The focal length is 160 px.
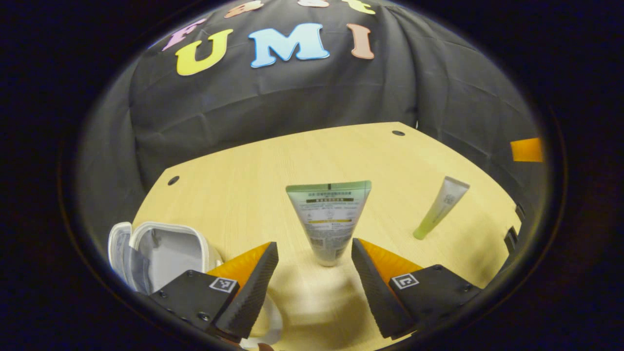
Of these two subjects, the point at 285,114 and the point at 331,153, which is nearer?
the point at 331,153

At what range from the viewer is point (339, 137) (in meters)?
0.556

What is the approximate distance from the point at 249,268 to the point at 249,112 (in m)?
0.830

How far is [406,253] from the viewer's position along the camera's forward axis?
0.189 meters

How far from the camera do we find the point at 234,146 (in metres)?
0.788

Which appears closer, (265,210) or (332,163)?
(265,210)

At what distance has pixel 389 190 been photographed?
31.3 cm

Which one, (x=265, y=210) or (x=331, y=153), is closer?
(x=265, y=210)

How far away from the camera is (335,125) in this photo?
2.907 feet

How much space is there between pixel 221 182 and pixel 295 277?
0.342 meters

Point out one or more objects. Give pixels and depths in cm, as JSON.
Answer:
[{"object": "wide tube", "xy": [327, 219], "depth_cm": 11.1}]

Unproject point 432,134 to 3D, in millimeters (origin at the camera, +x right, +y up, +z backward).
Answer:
(802, 322, -760)

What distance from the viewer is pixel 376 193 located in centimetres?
31.1

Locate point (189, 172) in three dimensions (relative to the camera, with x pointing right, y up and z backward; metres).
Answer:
(-0.467, 0.019, -0.454)

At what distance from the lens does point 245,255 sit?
11.1 cm

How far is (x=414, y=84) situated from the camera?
0.740 m

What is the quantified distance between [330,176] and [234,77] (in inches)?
30.63

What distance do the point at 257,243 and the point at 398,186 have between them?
0.325 m
